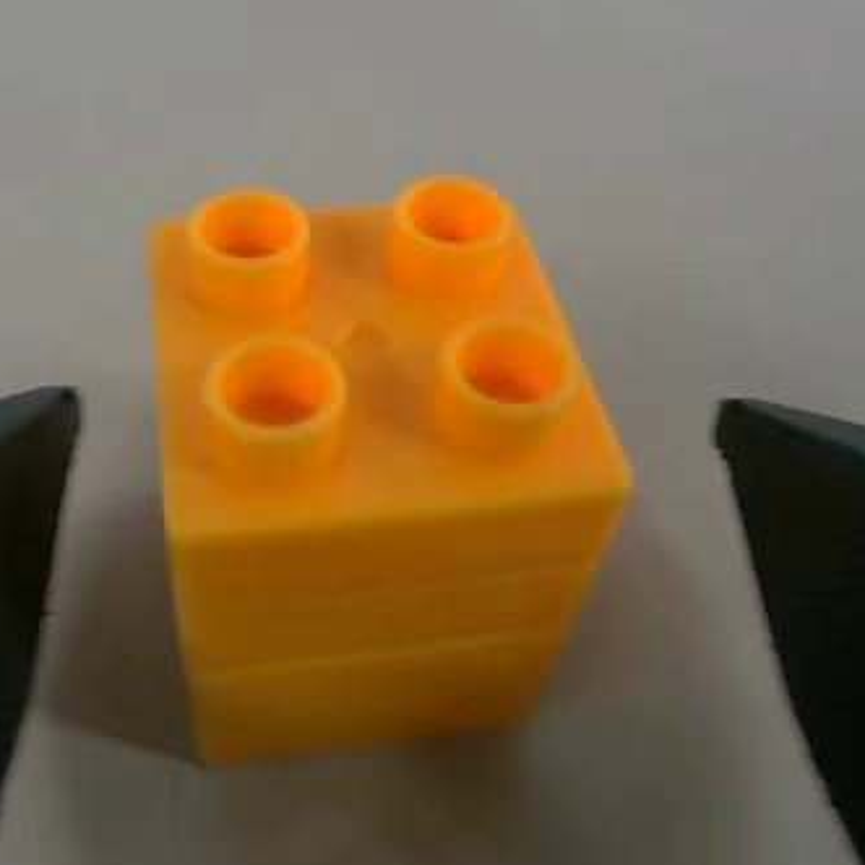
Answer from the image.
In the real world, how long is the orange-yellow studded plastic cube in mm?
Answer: 50
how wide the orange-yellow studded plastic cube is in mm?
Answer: 34
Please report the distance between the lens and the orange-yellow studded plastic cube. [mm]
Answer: 76
